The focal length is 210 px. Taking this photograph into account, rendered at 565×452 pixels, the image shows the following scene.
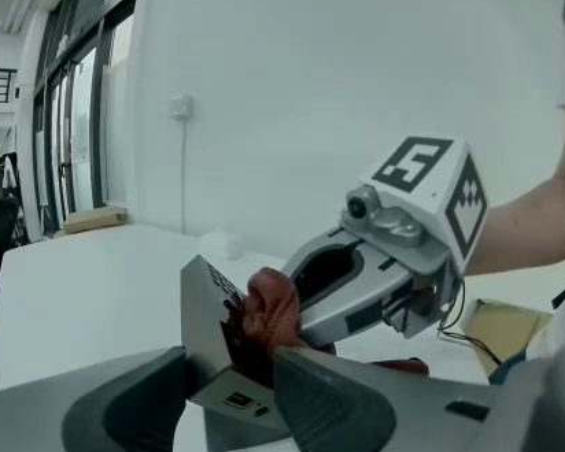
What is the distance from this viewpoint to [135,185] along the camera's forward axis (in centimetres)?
81.8

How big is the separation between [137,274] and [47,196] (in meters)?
3.332

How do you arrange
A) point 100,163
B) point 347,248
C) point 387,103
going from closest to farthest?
point 347,248 → point 387,103 → point 100,163

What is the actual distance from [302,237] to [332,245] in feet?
1.468

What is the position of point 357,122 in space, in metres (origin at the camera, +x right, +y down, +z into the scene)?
(0.208, -0.277, 0.547)

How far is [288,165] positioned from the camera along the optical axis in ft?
2.029

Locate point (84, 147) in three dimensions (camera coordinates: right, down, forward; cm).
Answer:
(-183.5, -85.0, 137.9)

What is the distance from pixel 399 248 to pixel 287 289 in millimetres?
82

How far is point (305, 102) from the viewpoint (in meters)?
0.577

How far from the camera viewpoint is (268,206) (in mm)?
655

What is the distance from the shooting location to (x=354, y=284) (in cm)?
13.6

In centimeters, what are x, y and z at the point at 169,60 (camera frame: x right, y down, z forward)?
(-42.8, -72.8, 68.1)

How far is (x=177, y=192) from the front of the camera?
0.765 m

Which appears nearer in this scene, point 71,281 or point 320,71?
point 71,281

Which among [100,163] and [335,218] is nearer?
[335,218]

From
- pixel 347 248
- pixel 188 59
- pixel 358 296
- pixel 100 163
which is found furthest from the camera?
pixel 100 163

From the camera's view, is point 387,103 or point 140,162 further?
point 140,162

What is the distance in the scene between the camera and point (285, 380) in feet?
0.259

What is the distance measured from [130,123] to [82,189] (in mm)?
1497

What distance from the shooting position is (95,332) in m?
0.188

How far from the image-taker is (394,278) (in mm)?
126

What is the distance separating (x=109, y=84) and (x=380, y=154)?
2105mm

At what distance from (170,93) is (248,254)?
73.5cm
